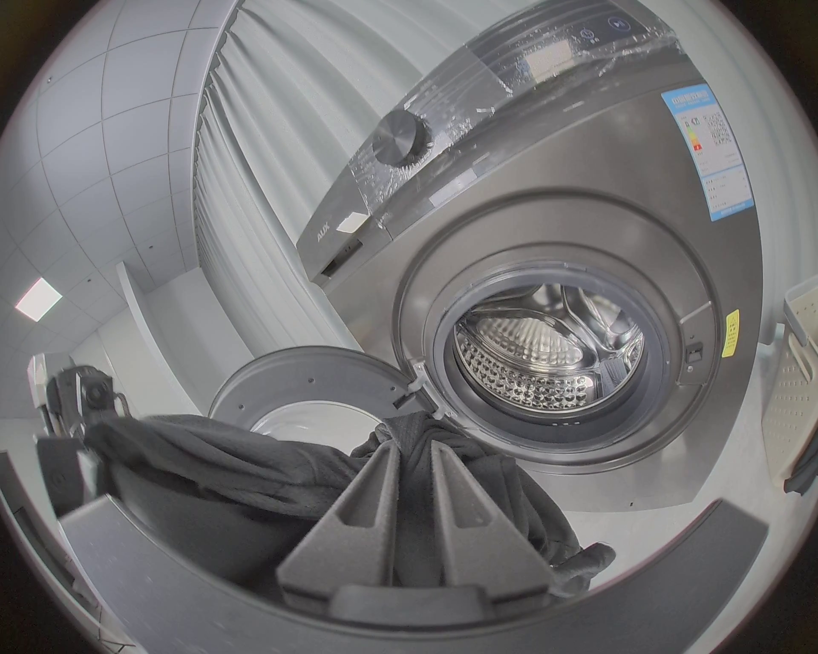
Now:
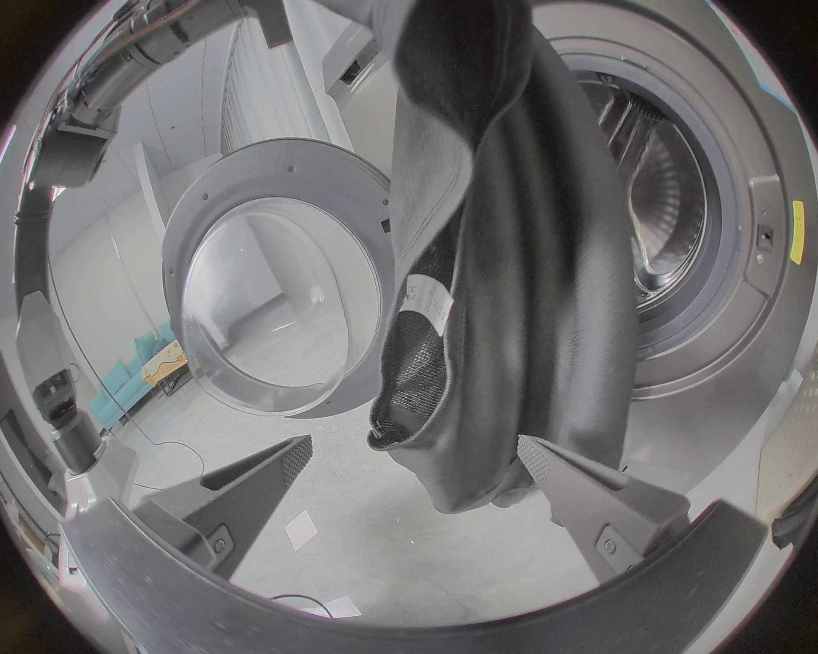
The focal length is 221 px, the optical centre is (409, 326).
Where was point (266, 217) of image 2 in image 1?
[300, 418]
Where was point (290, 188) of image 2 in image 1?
[314, 395]
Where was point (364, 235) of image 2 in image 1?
[379, 414]
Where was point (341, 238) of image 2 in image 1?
[364, 422]
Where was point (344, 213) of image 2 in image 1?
[362, 404]
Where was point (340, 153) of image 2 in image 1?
[346, 359]
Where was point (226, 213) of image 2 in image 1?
[264, 418]
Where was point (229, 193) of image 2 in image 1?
[262, 403]
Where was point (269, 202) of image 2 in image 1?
[300, 406]
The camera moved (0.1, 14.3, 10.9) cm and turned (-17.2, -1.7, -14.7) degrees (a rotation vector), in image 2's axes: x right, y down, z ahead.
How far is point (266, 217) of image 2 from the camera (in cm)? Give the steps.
In image 1: (300, 418)
Lens distortion: too large to triangulate
Estimated depth ≈ 23.9 cm
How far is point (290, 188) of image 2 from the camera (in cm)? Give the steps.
In image 1: (314, 395)
Lens distortion: too large to triangulate
Estimated depth ≈ 23.1 cm
